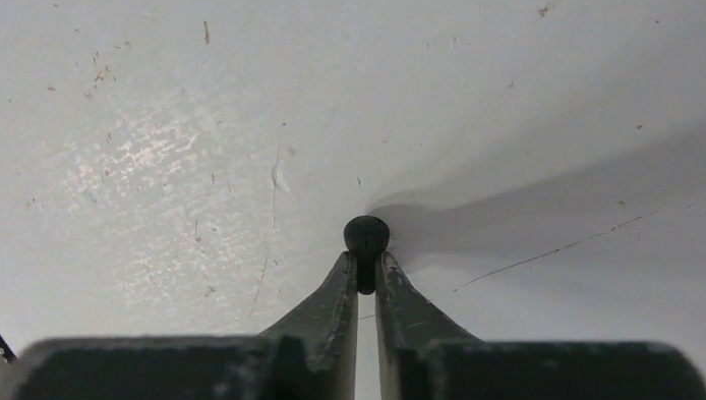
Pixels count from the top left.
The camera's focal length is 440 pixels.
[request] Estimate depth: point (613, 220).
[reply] 12.7 centimetres.
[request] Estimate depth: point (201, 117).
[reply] 16.6 centimetres.
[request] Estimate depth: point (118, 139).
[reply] 18.5 centimetres.
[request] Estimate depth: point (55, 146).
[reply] 19.9 centimetres.
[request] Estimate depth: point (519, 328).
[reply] 15.1 centimetres.
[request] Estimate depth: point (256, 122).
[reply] 15.8 centimetres.
